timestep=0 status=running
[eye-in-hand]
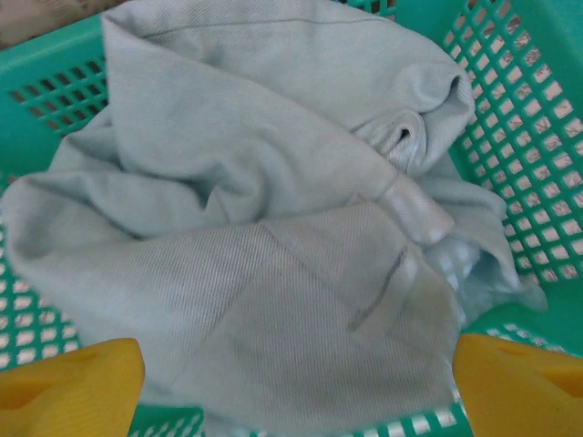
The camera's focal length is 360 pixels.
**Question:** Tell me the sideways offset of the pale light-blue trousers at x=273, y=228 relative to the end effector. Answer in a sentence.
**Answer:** Lining my fingers up with the pale light-blue trousers at x=273, y=228 takes a sideways move of 1.0 centimeters left.

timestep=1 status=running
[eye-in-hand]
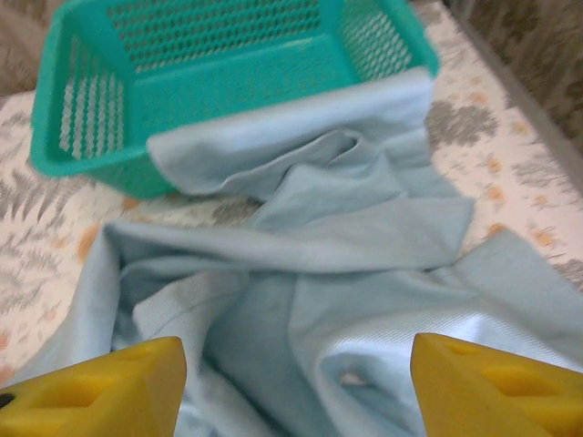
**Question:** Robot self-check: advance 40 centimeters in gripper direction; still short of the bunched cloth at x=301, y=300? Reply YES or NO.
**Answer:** NO.

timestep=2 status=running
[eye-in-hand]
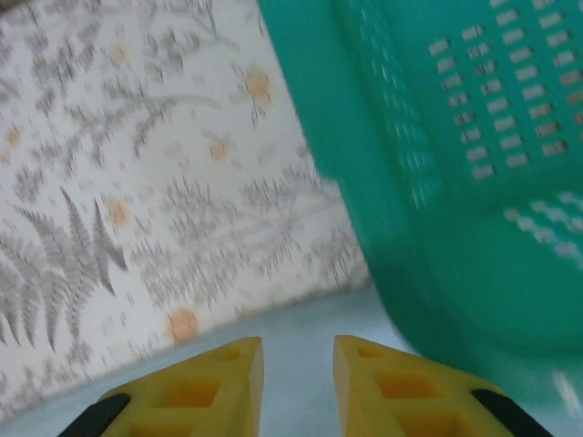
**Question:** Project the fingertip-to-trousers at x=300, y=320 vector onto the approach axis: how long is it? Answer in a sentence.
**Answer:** Counting only the direction the gripper points, the trousers at x=300, y=320 are ahead of the jaw tips by 8.6 centimeters.

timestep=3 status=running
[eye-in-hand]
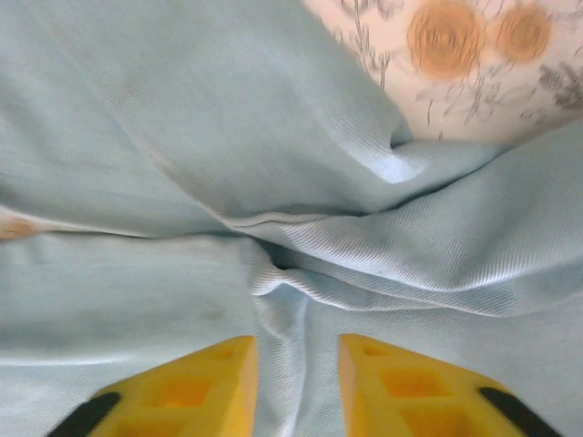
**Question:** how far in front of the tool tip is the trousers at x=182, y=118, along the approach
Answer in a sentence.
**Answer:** Ignoring sideways offset, the trousers at x=182, y=118 are ahead of the fingertips along the approach axis by 10.9 centimeters.

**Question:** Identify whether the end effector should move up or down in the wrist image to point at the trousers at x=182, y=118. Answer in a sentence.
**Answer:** In the wrist camera image, pointing straight at the trousers at x=182, y=118 requires the gripper to move up.

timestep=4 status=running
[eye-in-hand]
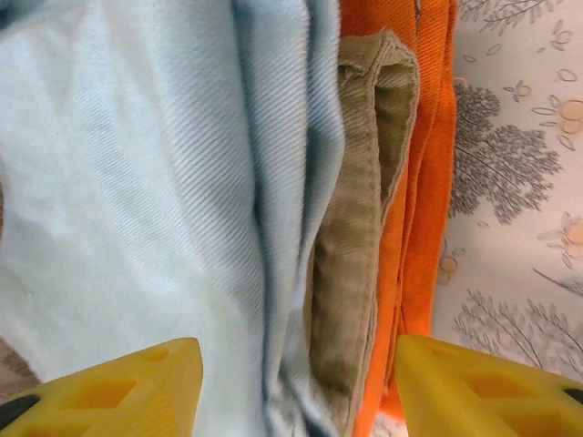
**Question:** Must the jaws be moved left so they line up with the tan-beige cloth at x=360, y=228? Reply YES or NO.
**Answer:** NO.

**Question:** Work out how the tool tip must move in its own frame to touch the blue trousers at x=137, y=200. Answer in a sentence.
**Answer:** Reaching the blue trousers at x=137, y=200 means the fingers travel 6.7 centimeters left, 1.5 centimeters up and 6.9 centimeters forward.

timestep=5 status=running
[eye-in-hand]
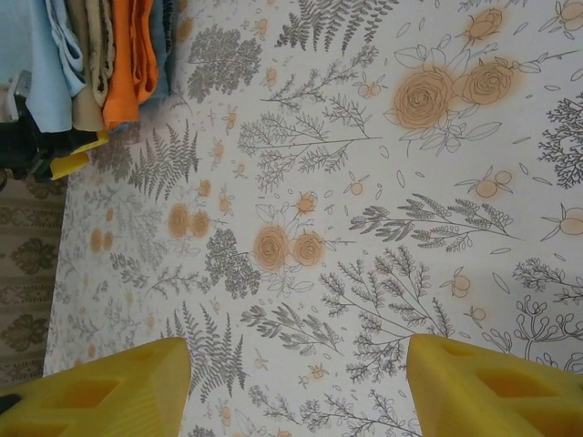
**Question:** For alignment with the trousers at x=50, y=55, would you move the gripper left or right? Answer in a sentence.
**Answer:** The trousers at x=50, y=55 are positioned to the gripper's left.

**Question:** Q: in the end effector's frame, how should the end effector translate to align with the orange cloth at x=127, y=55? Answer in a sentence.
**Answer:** In its own frame, the gripper should go toward the orange cloth at x=127, y=55 by 18.7 centimeters left and 7.1 centimeters up.

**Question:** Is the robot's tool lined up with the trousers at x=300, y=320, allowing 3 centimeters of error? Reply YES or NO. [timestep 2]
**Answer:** NO.

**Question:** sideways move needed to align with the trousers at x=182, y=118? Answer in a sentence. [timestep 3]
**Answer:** To be in line with the trousers at x=182, y=118, the fingertips should slide 5.5 centimeters left.

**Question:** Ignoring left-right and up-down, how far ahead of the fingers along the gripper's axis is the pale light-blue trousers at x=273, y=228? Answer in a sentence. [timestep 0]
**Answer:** The fingertips would draw even with the pale light-blue trousers at x=273, y=228 after a forward move of 7.3 centimeters.

